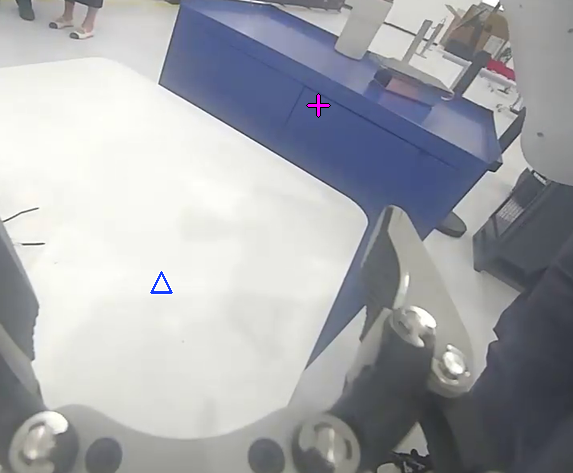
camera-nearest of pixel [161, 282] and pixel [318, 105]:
pixel [161, 282]
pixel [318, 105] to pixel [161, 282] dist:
46.9 centimetres
